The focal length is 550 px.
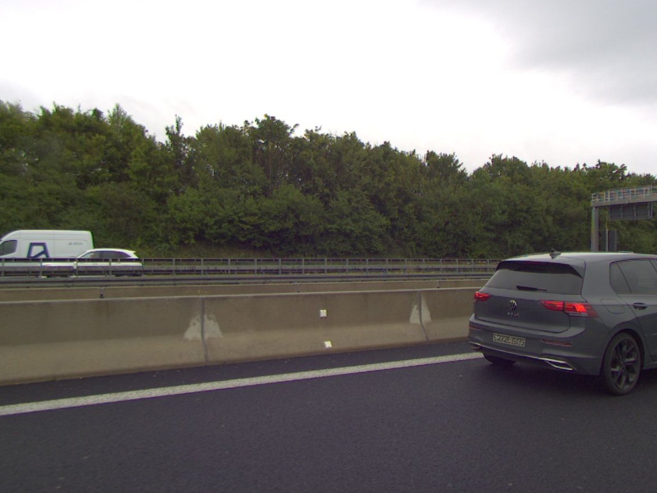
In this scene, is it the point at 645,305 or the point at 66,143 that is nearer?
the point at 645,305

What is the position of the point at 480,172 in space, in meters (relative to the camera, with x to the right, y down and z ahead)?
(16.81, -7.85, 60.81)

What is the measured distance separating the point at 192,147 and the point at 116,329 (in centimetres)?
4565

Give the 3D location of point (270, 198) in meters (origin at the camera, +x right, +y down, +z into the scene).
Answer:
(-4.98, -3.93, 46.64)

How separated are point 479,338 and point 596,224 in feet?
252

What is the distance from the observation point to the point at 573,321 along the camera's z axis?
538 centimetres

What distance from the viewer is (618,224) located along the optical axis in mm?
74747

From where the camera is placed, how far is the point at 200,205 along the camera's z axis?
4421cm

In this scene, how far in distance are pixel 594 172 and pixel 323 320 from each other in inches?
3238

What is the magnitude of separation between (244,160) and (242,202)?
4.50 metres

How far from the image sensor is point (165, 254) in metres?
24.5

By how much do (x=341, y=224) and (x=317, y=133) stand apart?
405 inches

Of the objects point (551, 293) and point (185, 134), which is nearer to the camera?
point (551, 293)

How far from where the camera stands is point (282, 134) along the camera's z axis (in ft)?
167

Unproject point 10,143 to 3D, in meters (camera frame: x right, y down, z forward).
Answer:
(-25.48, -7.90, 43.29)

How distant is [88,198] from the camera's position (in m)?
42.1

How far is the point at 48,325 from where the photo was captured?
590 cm

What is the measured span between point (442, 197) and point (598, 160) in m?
35.2

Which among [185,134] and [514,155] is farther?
[514,155]

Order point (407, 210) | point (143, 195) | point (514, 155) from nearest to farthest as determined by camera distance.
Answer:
point (143, 195) → point (407, 210) → point (514, 155)

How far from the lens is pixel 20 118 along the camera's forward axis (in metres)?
44.2

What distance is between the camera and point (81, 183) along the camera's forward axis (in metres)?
44.3

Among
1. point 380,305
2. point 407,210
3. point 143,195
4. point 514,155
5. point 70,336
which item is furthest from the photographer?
point 514,155
